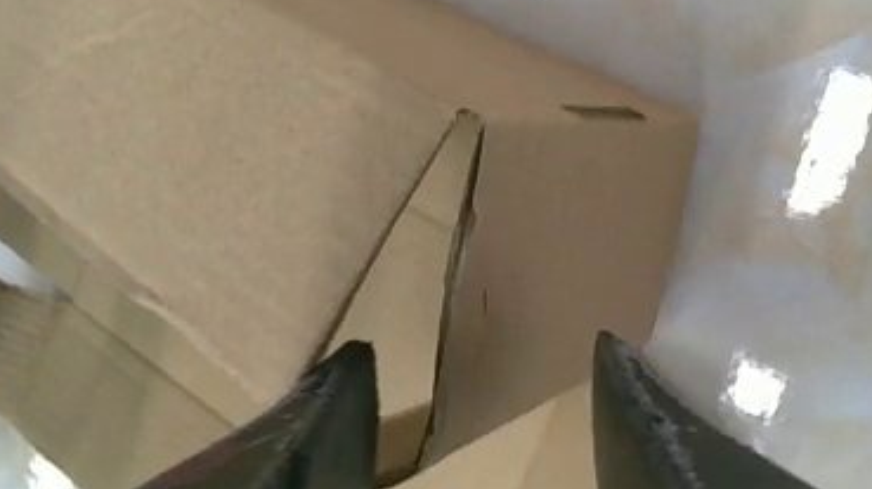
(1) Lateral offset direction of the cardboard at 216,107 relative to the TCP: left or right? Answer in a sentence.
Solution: Measured against the claw, the cardboard at 216,107 lies left.
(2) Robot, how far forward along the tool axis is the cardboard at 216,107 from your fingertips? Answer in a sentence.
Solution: The gripper's remaining advance to be level with the cardboard at 216,107 is 3 centimeters.
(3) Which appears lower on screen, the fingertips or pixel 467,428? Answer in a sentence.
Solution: In the shot, pixel 467,428 appears lower than the fingertips.
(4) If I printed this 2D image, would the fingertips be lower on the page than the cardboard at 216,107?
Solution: Yes.
